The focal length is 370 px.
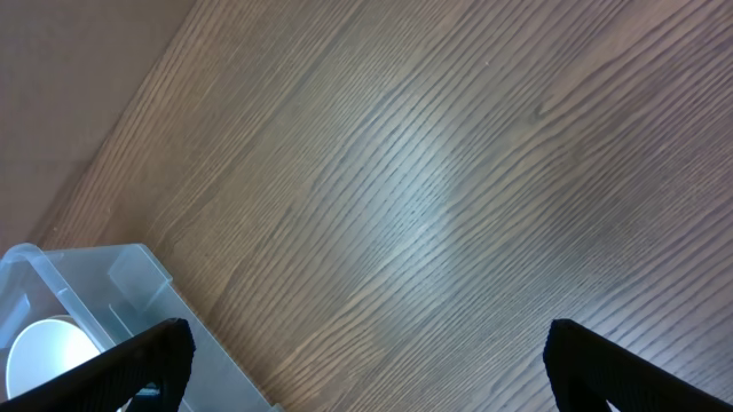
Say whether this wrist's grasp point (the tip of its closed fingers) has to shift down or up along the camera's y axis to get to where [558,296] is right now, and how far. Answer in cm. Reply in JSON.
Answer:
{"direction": "down", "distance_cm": 5.3}

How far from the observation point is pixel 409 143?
0.380 m

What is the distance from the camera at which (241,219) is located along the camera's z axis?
441 mm

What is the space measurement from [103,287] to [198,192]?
0.174 m

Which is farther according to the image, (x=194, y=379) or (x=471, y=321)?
(x=194, y=379)

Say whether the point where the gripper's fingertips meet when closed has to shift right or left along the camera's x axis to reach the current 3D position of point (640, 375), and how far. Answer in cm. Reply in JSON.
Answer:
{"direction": "right", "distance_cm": 4.8}

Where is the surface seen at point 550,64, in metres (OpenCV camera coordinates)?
(0.172, -0.128, 0.338)

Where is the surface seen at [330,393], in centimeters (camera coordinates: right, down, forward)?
(-3.8, 21.8, 42.7)

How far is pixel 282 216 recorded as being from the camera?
1.398 feet

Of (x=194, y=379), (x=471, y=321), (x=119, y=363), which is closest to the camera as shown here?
(x=119, y=363)

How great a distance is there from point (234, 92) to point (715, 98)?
46.2cm

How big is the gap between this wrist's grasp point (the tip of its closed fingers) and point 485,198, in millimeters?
297

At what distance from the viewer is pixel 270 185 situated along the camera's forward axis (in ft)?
1.402

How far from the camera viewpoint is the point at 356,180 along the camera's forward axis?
1.306 feet

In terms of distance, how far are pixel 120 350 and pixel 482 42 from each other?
1.220ft

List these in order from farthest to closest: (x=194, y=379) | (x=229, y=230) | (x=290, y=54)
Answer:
(x=194, y=379) > (x=229, y=230) > (x=290, y=54)

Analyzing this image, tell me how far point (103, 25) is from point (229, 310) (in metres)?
0.340

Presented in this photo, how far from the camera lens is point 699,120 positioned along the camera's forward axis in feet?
1.019

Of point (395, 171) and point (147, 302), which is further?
point (147, 302)

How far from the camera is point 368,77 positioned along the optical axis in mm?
386

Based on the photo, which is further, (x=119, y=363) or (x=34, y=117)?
(x=34, y=117)

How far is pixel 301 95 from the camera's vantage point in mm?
408

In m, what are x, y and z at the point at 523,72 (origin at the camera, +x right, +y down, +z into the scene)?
(0.150, -0.123, 0.345)

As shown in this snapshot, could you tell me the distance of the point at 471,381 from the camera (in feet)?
1.250

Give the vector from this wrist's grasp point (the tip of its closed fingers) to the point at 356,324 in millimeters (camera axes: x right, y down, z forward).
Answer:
(-7, 98, 316)

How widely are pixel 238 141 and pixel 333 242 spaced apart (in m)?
0.163

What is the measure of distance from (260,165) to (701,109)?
1.383ft
